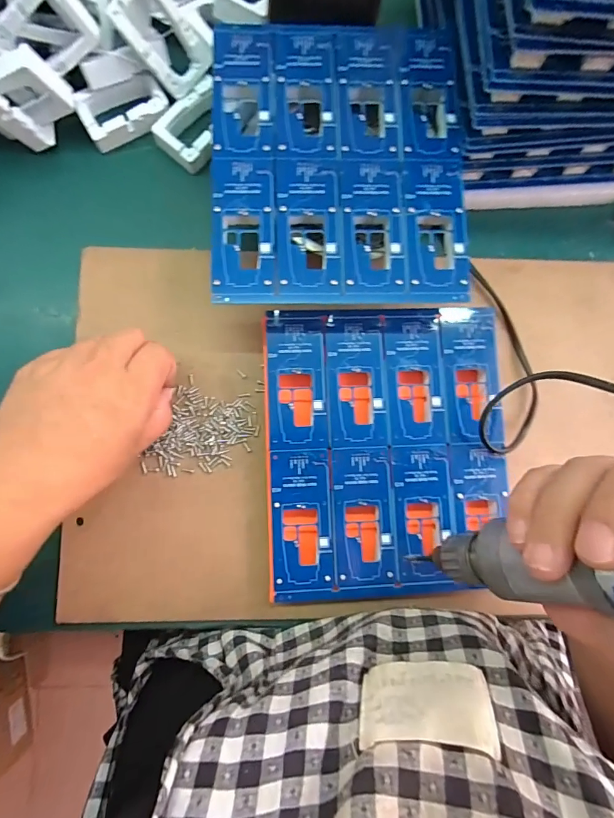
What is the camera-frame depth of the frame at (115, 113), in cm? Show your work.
Edge pixels: (84, 128), (160, 89)
Actual size across the line of sight ~ 6.5 cm
Size in pixels = sqrt((160 - 84)**2 + (128 - 89)**2) = 85 px
Focal length ~ 410 px
Depth = focal length * actual size / size in pixels = 410 * 6.5 / 85 = 31.4 cm
